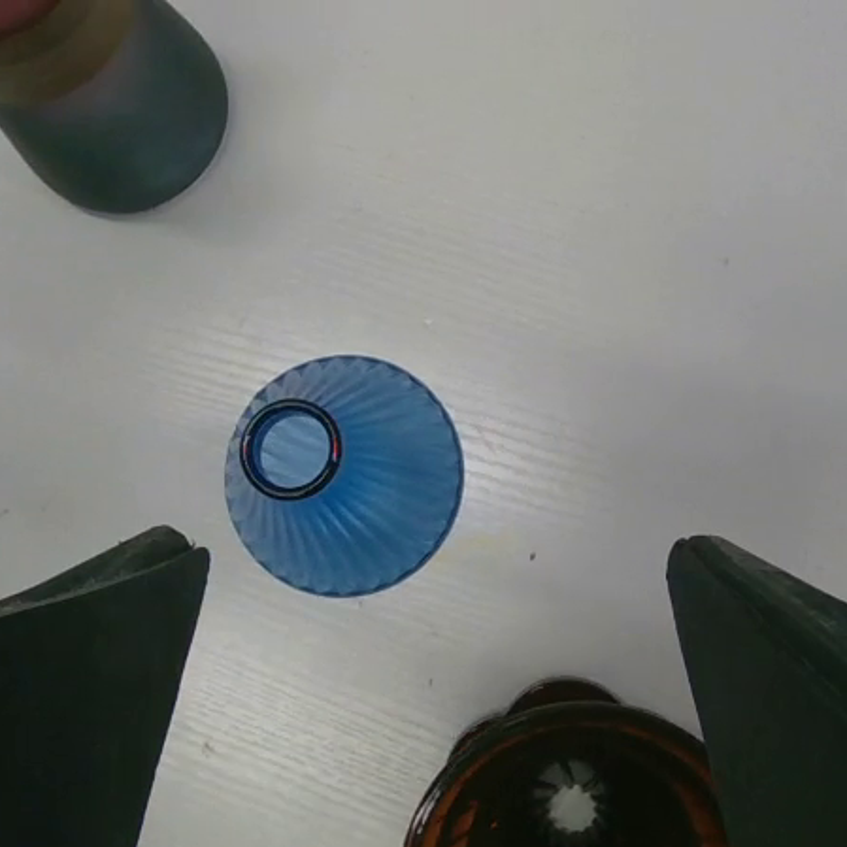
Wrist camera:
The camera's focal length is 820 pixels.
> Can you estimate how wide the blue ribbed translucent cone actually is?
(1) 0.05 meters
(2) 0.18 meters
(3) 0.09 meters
(3) 0.09 meters
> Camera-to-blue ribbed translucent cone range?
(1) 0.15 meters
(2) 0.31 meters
(2) 0.31 meters
